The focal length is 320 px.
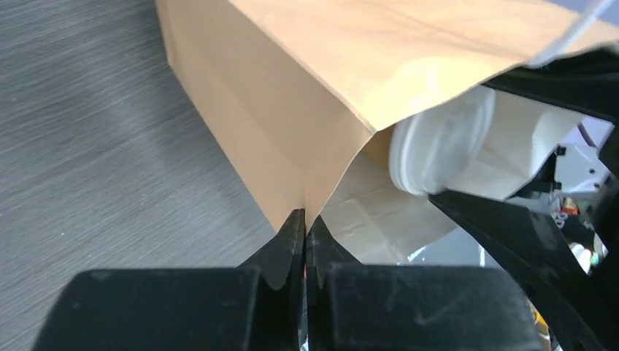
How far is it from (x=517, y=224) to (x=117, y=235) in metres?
0.332

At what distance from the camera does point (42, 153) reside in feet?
0.868

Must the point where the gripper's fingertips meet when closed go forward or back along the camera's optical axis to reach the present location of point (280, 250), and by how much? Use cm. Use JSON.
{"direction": "back", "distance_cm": 5.7}

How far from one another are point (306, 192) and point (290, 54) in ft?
0.177

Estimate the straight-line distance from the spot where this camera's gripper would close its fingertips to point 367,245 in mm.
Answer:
66

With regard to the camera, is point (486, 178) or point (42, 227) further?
point (42, 227)

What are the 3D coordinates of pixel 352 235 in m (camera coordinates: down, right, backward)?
(0.036, 0.027, -0.201)

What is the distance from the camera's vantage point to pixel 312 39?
114 mm

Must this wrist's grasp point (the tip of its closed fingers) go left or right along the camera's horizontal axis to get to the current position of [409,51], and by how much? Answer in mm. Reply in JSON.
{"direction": "right", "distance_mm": 38}

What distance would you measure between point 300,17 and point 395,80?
0.050 meters

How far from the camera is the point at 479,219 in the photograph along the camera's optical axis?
0.189 meters

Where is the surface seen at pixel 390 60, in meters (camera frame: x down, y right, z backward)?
(-0.040, 0.028, -0.107)

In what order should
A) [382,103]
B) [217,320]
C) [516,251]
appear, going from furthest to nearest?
[516,251] > [382,103] > [217,320]

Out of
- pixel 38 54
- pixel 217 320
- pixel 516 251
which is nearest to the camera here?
pixel 217 320

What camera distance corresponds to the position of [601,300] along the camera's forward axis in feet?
0.475

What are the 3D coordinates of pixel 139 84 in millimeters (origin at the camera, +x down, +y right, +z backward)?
(-87, -160, -294)

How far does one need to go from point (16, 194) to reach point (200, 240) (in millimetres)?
160

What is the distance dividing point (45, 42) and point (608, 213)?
0.411m

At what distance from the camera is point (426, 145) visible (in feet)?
0.614

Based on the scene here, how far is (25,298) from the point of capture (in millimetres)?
272

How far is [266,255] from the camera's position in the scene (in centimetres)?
8.9

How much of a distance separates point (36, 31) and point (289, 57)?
0.267m

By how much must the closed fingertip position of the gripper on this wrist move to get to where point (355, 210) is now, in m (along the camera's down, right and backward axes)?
(0.005, 0.034, -0.064)

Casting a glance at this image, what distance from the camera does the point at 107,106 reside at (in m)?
0.283

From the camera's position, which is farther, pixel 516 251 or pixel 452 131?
pixel 452 131

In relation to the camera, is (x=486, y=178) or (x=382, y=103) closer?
(x=382, y=103)

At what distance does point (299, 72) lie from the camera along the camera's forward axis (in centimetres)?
10.9
